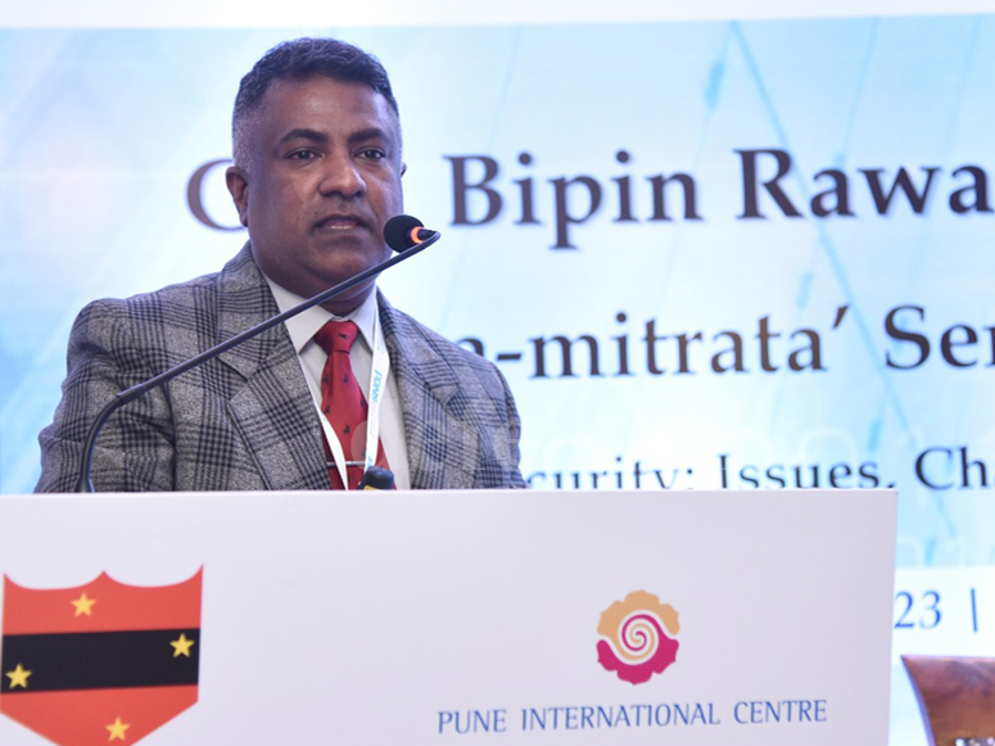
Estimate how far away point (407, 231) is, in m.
2.681
